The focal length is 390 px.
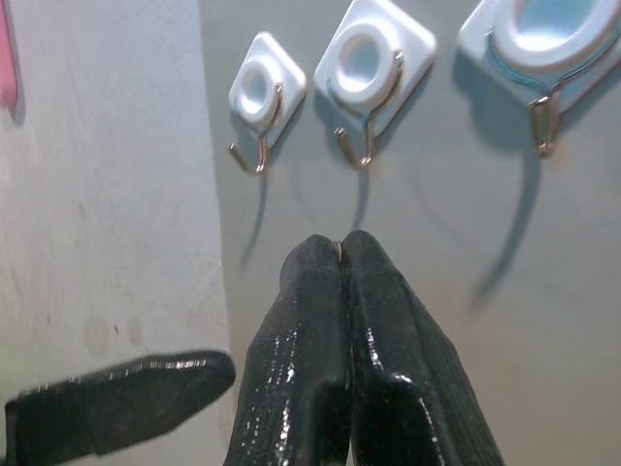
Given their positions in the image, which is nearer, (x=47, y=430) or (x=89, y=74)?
(x=47, y=430)

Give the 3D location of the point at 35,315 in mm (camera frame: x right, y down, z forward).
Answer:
(-441, 143, 644)

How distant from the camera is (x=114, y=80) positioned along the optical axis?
0.32 m

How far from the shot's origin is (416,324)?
0.07 m

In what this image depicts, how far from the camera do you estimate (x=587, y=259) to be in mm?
111

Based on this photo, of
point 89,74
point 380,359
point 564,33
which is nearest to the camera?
point 380,359

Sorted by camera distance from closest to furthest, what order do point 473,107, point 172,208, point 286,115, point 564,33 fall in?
1. point 564,33
2. point 473,107
3. point 286,115
4. point 172,208

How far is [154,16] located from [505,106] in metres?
0.24

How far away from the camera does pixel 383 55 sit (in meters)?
0.14

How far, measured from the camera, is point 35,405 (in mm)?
137

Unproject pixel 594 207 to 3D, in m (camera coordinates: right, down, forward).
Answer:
(0.078, -0.005, 0.108)

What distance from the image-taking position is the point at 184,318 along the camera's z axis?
292mm

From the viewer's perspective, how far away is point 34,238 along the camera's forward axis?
0.57 meters

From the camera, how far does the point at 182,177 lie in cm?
26.5

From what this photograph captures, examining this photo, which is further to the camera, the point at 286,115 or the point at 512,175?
the point at 286,115

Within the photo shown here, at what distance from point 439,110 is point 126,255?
0.30 m

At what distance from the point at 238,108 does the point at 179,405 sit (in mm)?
141

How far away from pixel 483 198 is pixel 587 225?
0.03 meters

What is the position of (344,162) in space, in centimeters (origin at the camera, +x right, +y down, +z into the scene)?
(1.5, -2.7, 16.5)

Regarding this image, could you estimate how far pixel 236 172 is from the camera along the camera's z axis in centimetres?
22.1

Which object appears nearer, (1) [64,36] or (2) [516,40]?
(2) [516,40]

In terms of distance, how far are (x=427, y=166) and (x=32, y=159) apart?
0.56 meters

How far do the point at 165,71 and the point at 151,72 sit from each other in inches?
0.80
